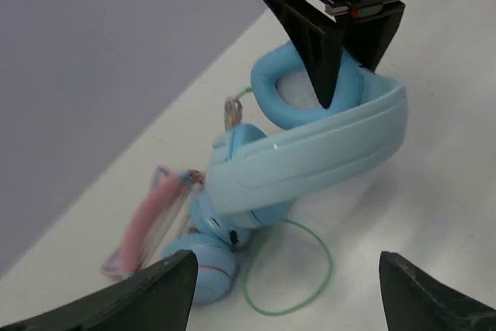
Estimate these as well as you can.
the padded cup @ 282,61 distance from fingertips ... 24 centimetres
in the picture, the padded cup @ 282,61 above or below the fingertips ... above
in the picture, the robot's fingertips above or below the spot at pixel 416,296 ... above
